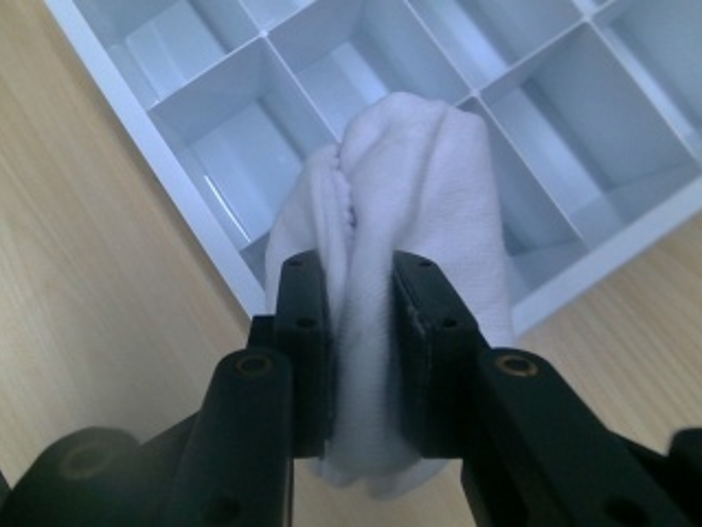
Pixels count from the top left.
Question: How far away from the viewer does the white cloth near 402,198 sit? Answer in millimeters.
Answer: 115

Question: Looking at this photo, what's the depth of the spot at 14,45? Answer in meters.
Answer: 0.244

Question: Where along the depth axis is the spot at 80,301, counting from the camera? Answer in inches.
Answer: 9.4

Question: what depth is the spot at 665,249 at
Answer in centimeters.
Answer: 26.1

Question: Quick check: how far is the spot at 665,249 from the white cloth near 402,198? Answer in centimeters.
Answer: 21.1

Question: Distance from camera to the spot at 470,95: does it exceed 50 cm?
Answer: no

